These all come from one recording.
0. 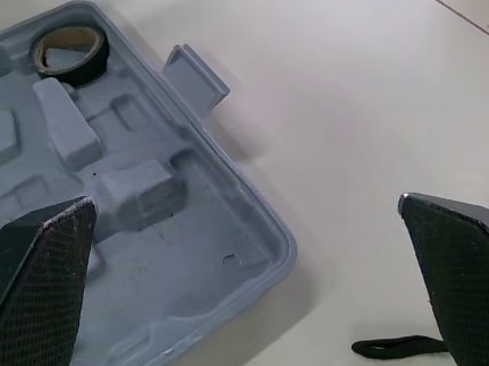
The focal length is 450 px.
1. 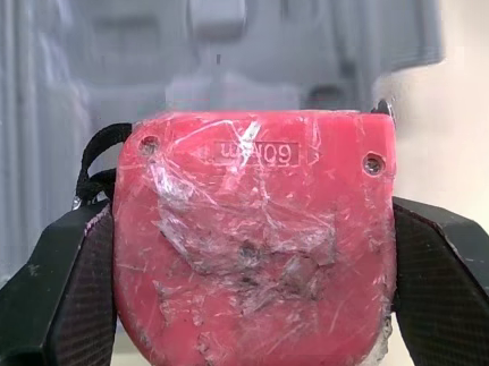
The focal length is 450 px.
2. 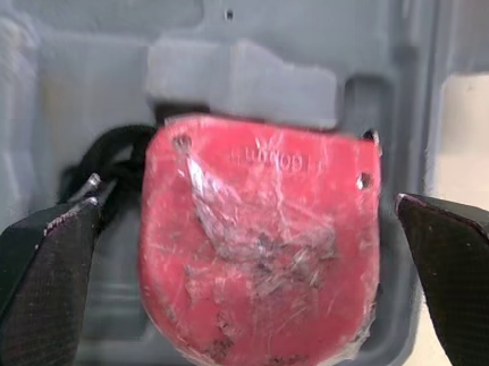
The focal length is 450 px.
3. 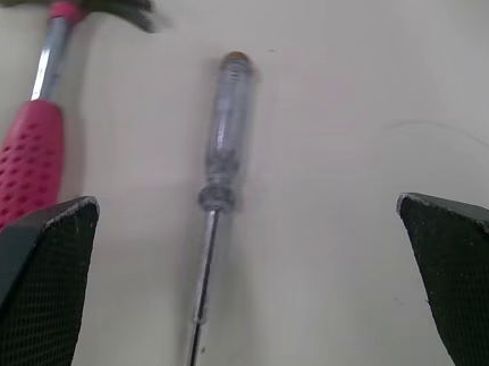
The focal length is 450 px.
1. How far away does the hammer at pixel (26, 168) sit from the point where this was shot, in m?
0.136 m from the camera.
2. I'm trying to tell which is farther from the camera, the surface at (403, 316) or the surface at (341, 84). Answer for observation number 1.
The surface at (341, 84) is the more distant one.
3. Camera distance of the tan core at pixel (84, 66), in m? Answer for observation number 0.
I'd say 0.230 m.
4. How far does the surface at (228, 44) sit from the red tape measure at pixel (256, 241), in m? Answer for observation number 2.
My estimate is 0.049 m.
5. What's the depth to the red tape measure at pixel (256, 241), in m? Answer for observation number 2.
0.097 m from the camera.
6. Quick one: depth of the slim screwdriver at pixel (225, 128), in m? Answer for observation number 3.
The camera is 0.160 m from the slim screwdriver at pixel (225, 128).
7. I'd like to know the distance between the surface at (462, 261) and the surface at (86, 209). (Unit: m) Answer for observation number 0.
~0.074 m
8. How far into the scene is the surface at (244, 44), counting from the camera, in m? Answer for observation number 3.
Roughly 0.193 m.
